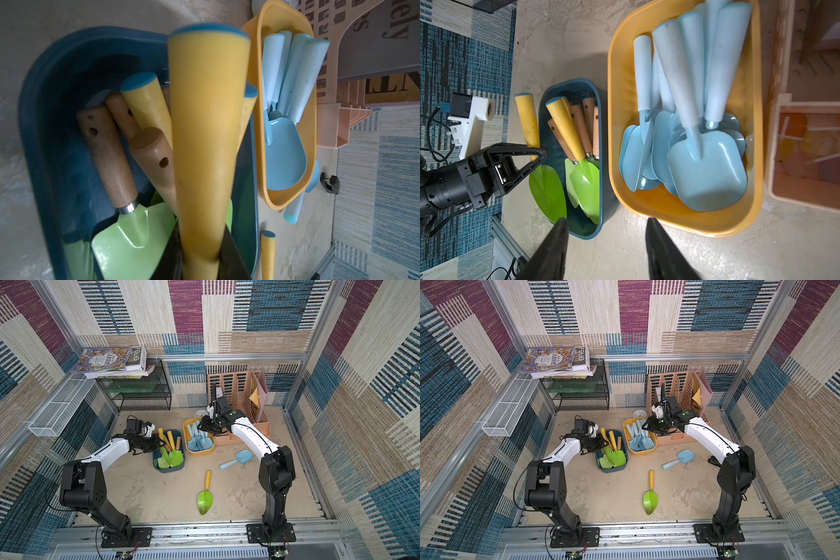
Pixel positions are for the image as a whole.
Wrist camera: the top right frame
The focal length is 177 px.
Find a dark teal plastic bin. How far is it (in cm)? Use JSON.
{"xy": [574, 83], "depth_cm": 29.7}
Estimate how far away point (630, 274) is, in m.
0.308
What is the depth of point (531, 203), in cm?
50.6
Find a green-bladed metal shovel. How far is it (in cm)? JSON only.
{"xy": [528, 123], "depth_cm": 27.5}
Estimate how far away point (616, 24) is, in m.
0.325
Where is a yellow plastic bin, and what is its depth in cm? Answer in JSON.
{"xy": [612, 98], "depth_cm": 25.1}
